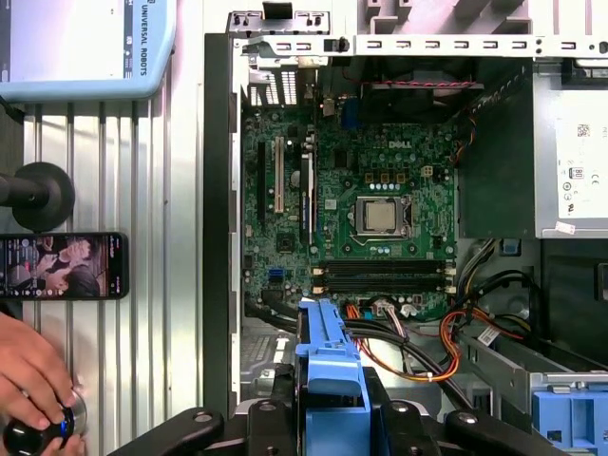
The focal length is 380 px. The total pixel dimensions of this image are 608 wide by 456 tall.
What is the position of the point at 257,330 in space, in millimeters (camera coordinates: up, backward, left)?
(-114, -440, 54)

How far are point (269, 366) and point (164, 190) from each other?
9.98 inches

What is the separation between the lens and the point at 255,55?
0.325 m

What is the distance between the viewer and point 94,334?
0.450m

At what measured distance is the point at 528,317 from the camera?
43.9 cm

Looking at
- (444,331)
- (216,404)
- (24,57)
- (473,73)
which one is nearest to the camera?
(216,404)

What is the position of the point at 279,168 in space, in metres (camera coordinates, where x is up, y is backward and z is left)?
(0.073, -0.429, 0.028)

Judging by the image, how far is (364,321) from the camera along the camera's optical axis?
374 mm

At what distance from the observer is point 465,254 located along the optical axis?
1.459ft

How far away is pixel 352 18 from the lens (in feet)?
1.482

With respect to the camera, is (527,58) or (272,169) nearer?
(527,58)

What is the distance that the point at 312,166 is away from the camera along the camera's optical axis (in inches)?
14.50

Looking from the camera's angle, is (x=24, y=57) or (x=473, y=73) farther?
(x=24, y=57)

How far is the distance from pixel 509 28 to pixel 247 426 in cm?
49.2

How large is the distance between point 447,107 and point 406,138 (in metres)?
0.089

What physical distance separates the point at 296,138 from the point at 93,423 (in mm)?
419

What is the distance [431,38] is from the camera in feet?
0.923
